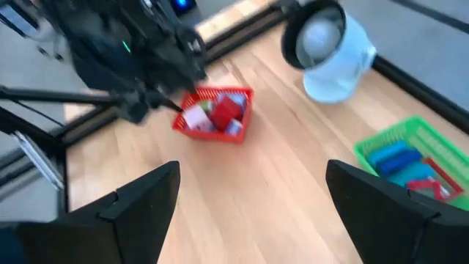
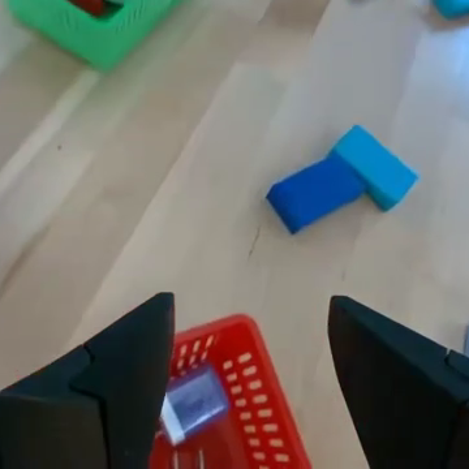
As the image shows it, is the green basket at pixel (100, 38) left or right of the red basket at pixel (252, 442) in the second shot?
Left.
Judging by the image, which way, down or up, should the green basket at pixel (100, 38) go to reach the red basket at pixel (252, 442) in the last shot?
Down.
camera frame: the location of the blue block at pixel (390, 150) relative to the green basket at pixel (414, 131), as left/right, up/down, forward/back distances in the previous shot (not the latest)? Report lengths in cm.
4.2 cm to the left, 2.9 cm down, 0.5 cm back.
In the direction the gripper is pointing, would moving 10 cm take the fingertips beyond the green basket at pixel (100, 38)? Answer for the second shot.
No.
